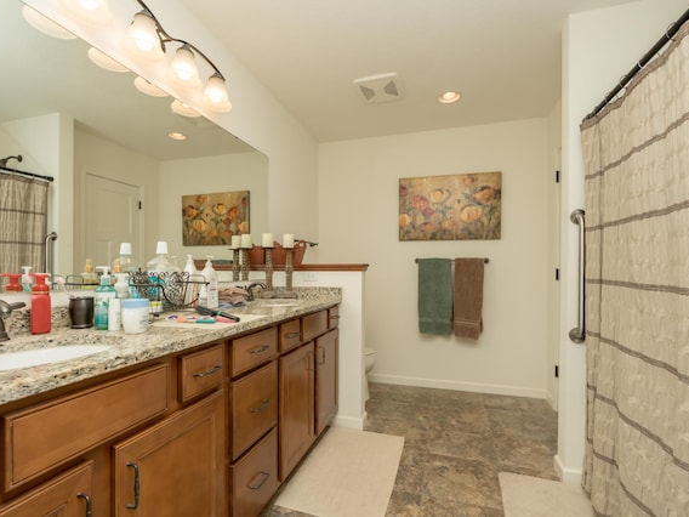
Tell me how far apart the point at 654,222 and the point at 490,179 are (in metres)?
1.93

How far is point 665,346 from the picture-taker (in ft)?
3.66

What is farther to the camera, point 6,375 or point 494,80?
point 494,80

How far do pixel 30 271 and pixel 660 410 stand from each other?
2086 millimetres

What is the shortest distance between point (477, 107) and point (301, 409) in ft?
8.27

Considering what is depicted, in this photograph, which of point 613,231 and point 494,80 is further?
point 494,80

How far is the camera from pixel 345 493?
5.36 feet

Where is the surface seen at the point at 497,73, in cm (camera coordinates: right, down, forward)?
(100, -121, 228)

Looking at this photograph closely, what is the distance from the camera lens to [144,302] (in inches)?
41.9

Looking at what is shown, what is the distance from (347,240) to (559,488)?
2358 mm

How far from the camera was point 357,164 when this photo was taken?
11.1 feet

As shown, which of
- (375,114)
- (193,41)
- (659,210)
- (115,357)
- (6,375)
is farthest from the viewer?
(375,114)

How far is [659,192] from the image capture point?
1150mm

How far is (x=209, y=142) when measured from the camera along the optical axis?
192 centimetres

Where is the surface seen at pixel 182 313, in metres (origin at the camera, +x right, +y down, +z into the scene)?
(-0.71, 0.24, 1.50)

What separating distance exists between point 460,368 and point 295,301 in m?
1.80

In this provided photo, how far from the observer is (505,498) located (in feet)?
5.34

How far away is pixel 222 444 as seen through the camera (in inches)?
44.4

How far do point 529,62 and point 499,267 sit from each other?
1554mm

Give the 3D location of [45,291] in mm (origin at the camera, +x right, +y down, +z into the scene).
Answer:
(-939, 105, 1069)

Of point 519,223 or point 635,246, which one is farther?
point 519,223

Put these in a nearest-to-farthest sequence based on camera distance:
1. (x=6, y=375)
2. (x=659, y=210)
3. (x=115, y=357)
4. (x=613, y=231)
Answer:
(x=6, y=375) < (x=115, y=357) < (x=659, y=210) < (x=613, y=231)

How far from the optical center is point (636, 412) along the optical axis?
49.3 inches
